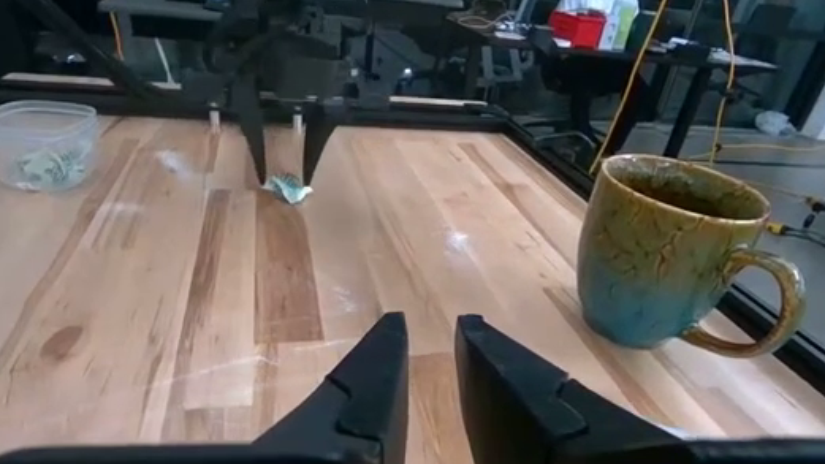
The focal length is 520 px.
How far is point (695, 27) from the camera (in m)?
3.150
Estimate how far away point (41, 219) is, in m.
0.415
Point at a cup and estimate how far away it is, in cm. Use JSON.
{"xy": [676, 217], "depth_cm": 28.7}
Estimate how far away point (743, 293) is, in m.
0.405
